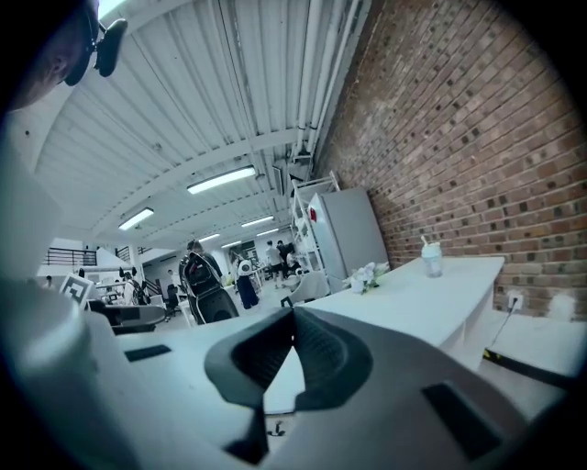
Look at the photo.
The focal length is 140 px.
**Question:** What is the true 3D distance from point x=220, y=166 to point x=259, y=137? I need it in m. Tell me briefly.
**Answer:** The vector from point x=220, y=166 to point x=259, y=137 has a length of 0.94 m.

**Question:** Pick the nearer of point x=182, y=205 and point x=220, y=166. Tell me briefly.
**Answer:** Of point x=220, y=166 and point x=182, y=205, the one nearer the lens is point x=220, y=166.

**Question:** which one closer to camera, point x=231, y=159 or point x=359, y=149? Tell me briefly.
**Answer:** Comparing point x=231, y=159 and point x=359, y=149, the smaller distance from the camera belongs to point x=359, y=149.

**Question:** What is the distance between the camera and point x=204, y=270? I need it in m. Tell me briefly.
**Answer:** The range from the camera to point x=204, y=270 is 1.16 m.

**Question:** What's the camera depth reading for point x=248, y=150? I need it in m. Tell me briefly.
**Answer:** In camera coordinates, point x=248, y=150 has a depth of 1.90 m.

